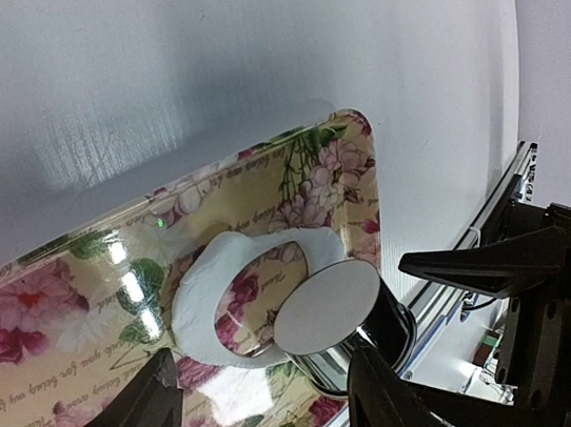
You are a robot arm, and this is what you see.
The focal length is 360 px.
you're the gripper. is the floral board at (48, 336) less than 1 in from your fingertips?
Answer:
no
